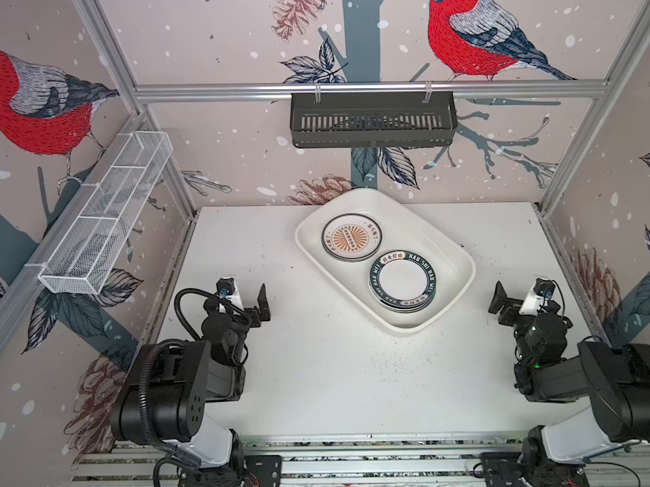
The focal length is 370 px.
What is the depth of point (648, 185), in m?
0.810
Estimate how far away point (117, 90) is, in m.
0.915
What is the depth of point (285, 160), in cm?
114.0
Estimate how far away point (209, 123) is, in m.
1.046
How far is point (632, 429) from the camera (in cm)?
44.7
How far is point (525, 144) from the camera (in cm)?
109.6
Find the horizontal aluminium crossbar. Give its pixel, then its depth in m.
(289, 93), 0.920 m
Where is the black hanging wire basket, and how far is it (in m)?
(319, 120), 0.957 m
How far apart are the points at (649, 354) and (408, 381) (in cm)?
48.5
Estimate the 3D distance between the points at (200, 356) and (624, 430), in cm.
54.1
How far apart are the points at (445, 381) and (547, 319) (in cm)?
28.6
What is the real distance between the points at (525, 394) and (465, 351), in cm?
21.5
